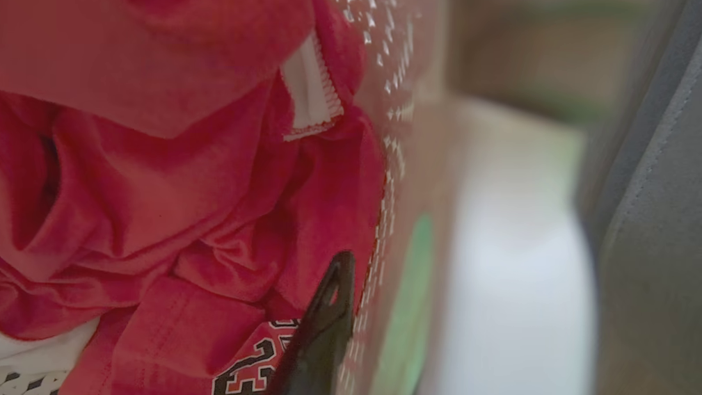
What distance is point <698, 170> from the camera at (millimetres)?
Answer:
It's roughly 181 millimetres from the lens.
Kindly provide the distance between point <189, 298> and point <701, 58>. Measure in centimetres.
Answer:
34.6 centimetres
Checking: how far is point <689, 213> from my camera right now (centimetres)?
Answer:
Point <689, 213> sits about 17.8 centimetres away.
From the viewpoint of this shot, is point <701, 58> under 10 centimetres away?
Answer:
no
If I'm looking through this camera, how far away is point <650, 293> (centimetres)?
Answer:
Roughly 18.7 centimetres from the viewpoint.
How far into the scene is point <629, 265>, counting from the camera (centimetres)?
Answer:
Roughly 20.5 centimetres.
